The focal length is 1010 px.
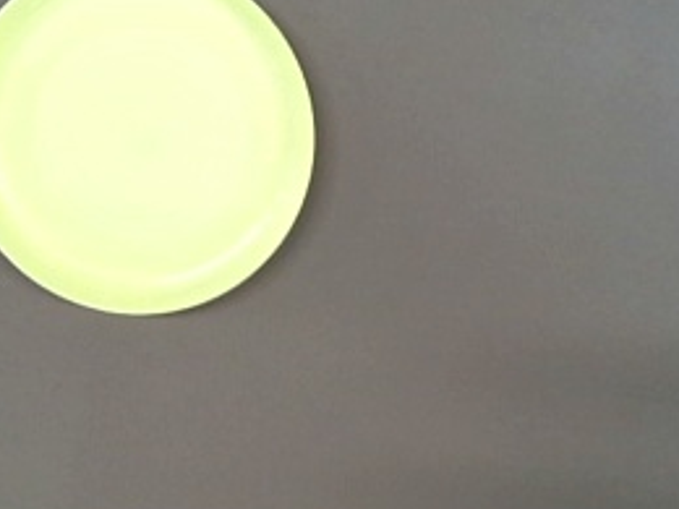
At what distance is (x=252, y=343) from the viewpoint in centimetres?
55.6

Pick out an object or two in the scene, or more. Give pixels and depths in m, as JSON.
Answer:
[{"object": "yellow plate", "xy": [139, 131], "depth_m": 0.532}]

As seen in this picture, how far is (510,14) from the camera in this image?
0.535 meters

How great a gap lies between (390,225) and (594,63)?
0.136 meters

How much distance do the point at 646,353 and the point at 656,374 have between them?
0.045 feet

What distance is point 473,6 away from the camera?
1.749 feet

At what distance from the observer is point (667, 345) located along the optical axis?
566 mm

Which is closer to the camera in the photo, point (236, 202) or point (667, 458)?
point (236, 202)

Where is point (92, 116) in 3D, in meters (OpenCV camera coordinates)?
(-0.130, -0.073, 0.529)

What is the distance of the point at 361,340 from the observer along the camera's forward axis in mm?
558

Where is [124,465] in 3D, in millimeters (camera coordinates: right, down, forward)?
(-122, 120, 563)

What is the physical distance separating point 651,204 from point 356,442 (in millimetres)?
206

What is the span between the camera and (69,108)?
52.8 centimetres

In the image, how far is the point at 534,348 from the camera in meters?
0.563

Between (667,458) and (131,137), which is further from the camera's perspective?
(667,458)

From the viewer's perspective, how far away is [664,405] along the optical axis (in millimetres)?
570

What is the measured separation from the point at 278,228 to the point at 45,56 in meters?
0.151
